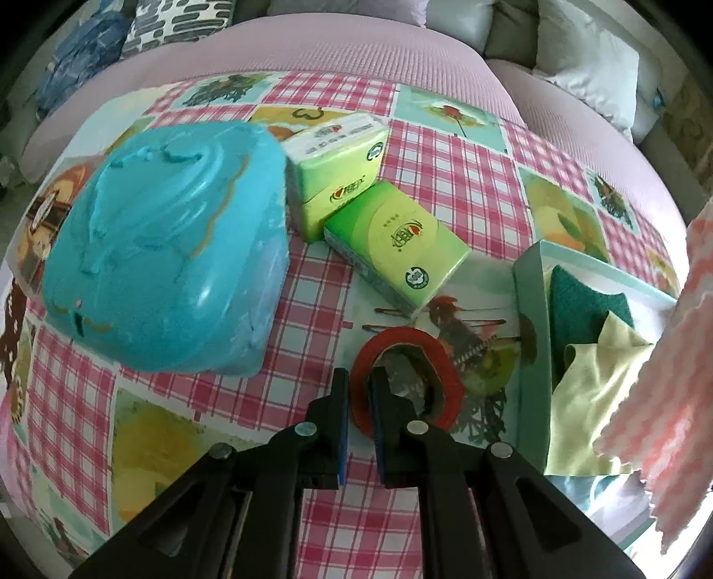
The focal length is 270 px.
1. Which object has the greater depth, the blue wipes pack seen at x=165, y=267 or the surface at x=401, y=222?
the surface at x=401, y=222
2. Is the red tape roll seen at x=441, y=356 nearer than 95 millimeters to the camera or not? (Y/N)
N
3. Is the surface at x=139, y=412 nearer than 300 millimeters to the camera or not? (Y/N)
Y
